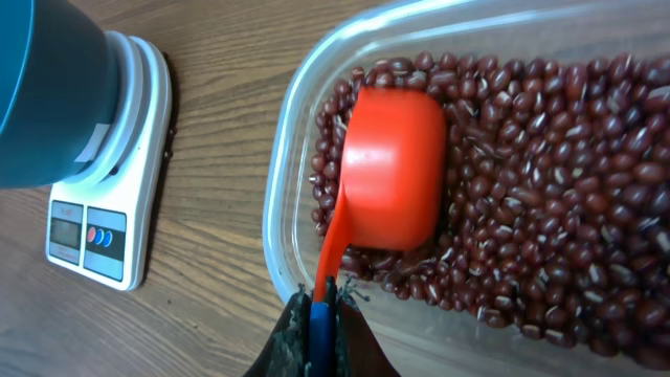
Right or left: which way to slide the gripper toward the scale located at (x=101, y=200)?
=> Left!
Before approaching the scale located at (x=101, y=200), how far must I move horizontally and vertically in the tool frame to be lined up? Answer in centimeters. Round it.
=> Move the gripper 20 centimeters left and 6 centimeters down.
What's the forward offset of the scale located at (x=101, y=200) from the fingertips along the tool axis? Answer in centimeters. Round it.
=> That'd be 19 centimeters.
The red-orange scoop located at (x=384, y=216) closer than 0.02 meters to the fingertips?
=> No
